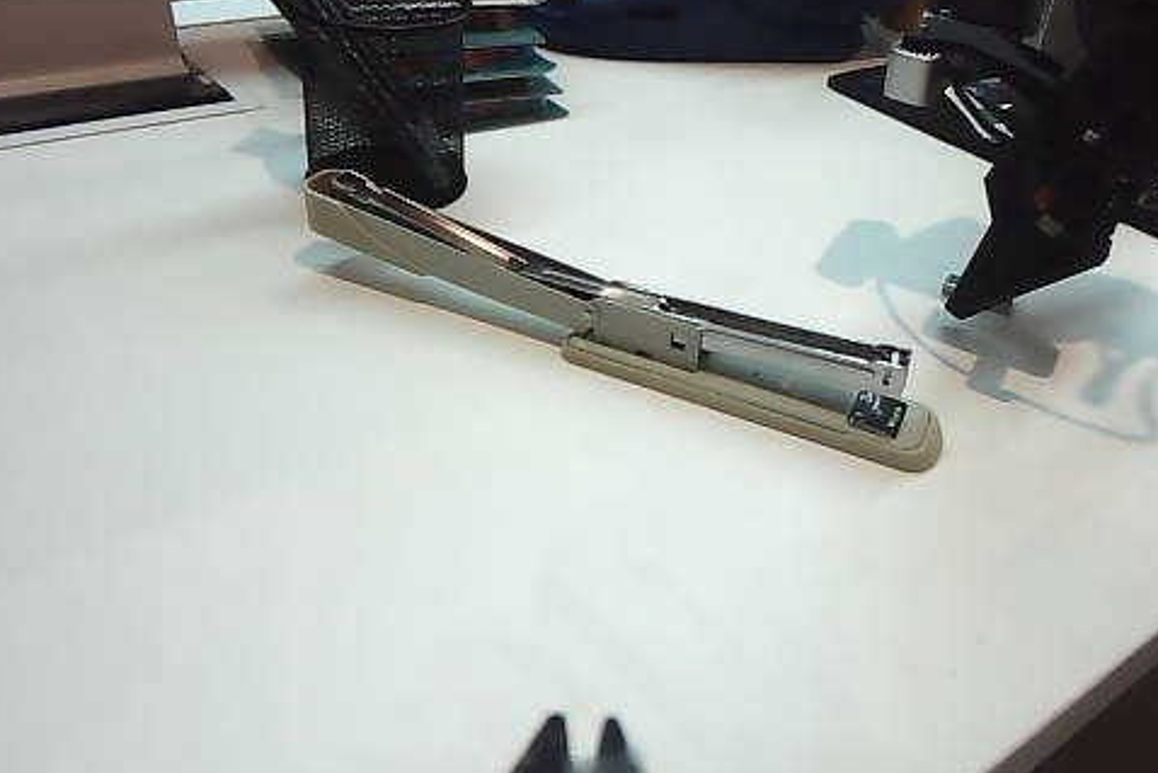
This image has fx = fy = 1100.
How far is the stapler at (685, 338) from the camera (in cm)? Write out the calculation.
Real size ≈ 28.8 cm
Endpoints: (308, 216), (937, 421)
Apparent size = √((937 - 308)² + (421 - 216)²) = 662 px
Depth = focal length · real size / apparent size = 1100 · 28.8 / 662 = 47.9 cm
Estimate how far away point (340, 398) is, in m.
0.43
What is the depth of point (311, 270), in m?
0.51
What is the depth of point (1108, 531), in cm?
41.2
